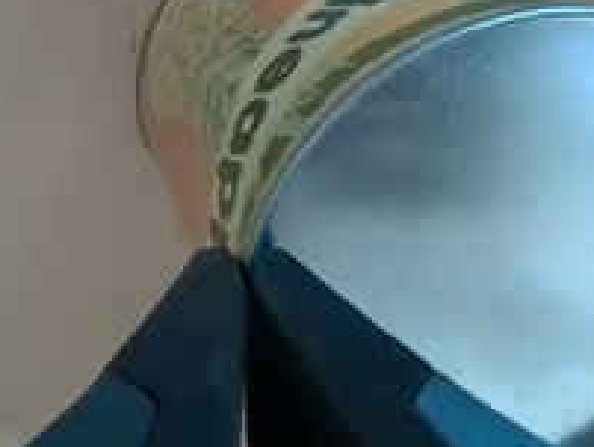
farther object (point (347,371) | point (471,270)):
point (471,270)
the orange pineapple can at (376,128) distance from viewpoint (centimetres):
12.9
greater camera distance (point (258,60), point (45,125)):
point (45,125)
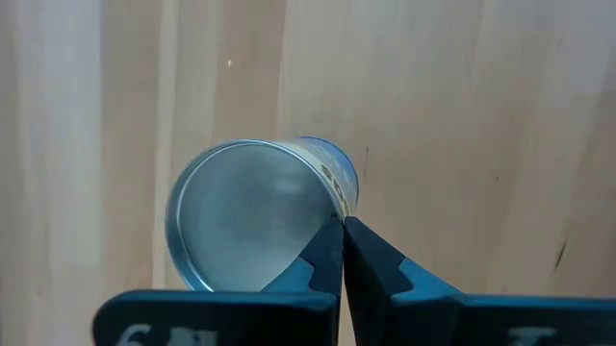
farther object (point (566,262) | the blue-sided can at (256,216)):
point (566,262)
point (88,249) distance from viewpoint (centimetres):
27.0
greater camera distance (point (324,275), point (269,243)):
point (269,243)
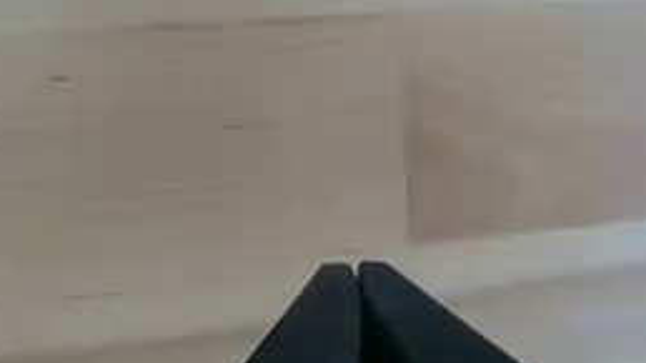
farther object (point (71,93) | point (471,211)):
point (471,211)
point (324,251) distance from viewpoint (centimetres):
16.6
